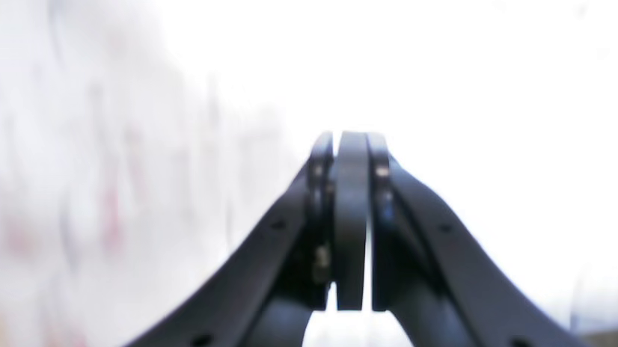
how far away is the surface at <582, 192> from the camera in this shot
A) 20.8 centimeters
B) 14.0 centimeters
A) 20.8 centimeters
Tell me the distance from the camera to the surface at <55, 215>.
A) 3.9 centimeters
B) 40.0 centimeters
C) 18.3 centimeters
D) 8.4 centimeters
C) 18.3 centimeters
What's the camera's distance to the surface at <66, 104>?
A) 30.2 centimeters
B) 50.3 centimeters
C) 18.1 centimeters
C) 18.1 centimeters
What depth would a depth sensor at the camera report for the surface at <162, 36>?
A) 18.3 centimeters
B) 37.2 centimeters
A) 18.3 centimeters
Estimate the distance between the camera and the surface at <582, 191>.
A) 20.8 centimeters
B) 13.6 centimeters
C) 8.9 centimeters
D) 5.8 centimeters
A) 20.8 centimeters
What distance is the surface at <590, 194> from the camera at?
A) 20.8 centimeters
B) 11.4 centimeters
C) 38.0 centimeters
A) 20.8 centimeters
